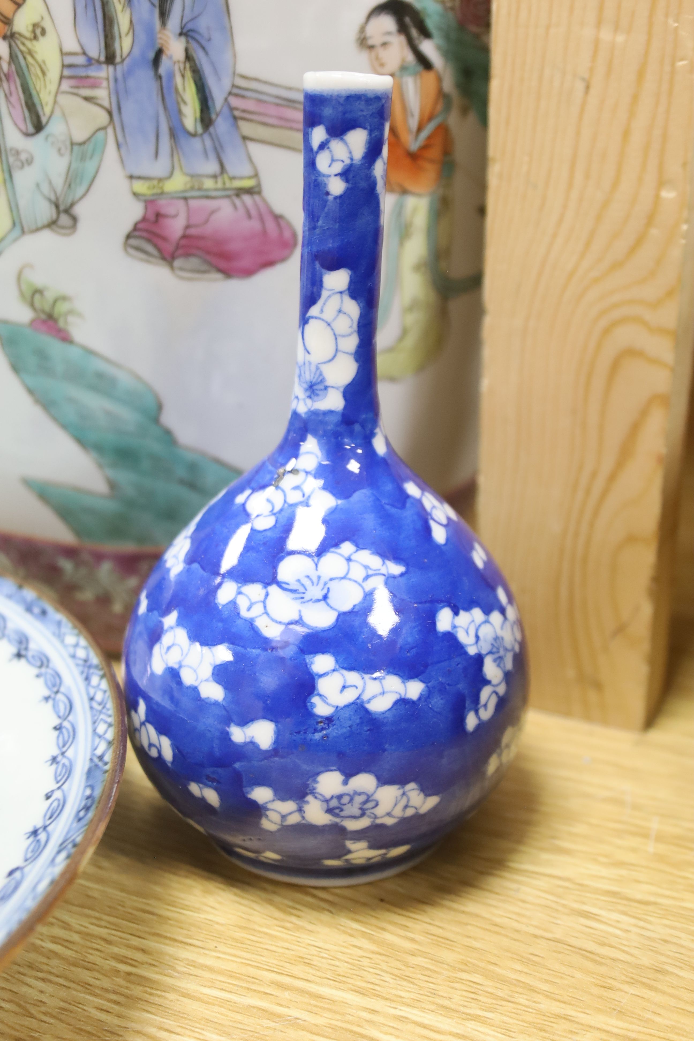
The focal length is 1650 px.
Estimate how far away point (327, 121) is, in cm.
39.8
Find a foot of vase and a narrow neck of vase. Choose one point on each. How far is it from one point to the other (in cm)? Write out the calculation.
Foot of vase: pixel (326, 873), depth ≈ 44.0 cm
Narrow neck of vase: pixel (339, 251), depth ≈ 41.0 cm
Offset across the image ≈ 16.2 cm
Depth offset = 44.0 - 41.0 = 3.0 cm
Total distance = √(offset across the image² + depth offset²) = √(16.2² + 3.0²) = 16.5 cm
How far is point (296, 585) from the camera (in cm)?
41.0
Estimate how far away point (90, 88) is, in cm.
47.9
